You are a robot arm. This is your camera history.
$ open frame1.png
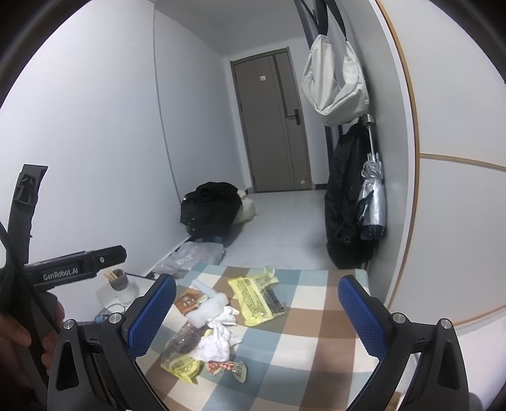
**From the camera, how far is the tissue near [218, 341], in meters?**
0.243 m

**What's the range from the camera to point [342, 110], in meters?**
0.398 m

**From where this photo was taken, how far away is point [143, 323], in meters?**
0.067 m

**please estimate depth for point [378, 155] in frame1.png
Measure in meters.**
0.431 m

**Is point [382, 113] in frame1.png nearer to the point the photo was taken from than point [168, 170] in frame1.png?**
yes

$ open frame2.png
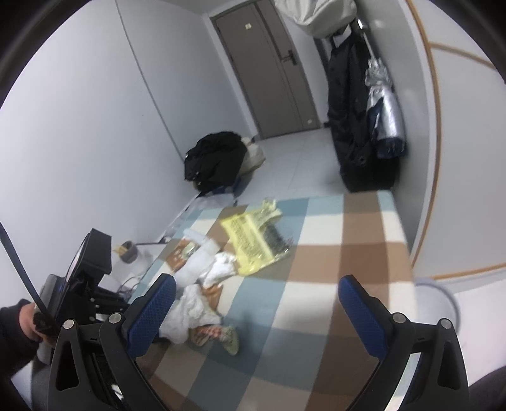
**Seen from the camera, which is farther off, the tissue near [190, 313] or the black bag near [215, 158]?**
the black bag

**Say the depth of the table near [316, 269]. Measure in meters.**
0.226 m

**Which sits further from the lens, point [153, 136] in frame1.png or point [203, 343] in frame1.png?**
point [153, 136] in frame1.png

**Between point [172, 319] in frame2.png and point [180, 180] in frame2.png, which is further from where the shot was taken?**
point [180, 180] in frame2.png

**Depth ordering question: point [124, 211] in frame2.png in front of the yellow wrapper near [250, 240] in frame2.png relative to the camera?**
no

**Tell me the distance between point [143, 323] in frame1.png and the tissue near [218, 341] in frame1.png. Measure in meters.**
0.222 m

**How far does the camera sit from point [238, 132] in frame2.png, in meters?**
2.119 m

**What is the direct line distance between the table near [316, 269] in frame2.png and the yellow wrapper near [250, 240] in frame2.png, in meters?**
0.106 m

